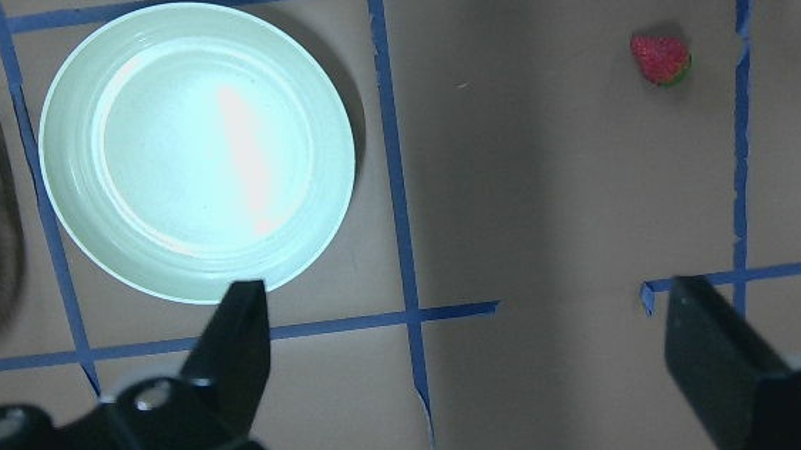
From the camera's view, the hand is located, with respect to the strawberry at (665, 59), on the left.
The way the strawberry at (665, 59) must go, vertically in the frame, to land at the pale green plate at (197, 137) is down.
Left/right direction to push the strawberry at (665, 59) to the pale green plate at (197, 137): left.
